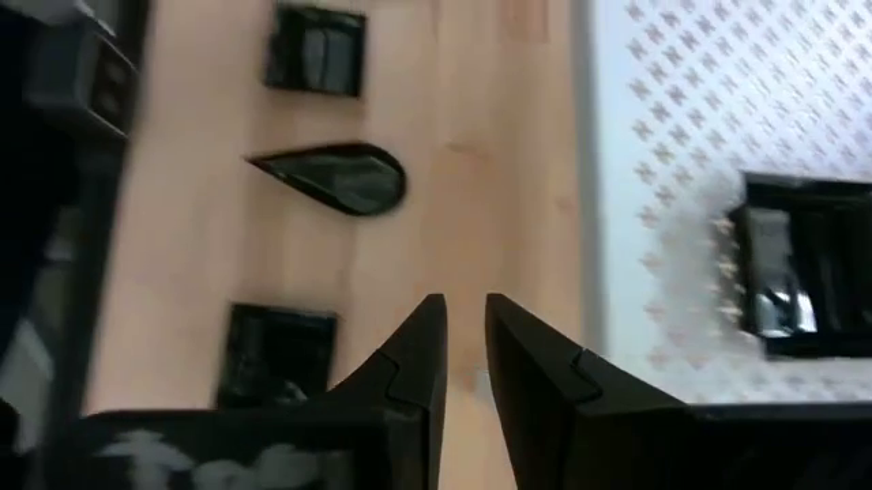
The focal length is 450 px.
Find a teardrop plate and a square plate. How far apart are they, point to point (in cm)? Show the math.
Teardrop plate: pixel (334, 177), depth ~ 27.5 cm
Square plate: pixel (278, 355), depth ~ 25.1 cm
Gap across the image ~ 10.7 cm
Depth gap = 27.5 - 25.1 = 2.4 cm
Distance = sqrt(gap across the image**2 + depth gap**2) = sqrt(10.7**2 + 2.4**2) = 11.0 cm
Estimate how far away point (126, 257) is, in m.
0.256
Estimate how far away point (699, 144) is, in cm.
16.5
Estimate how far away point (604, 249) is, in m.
0.150
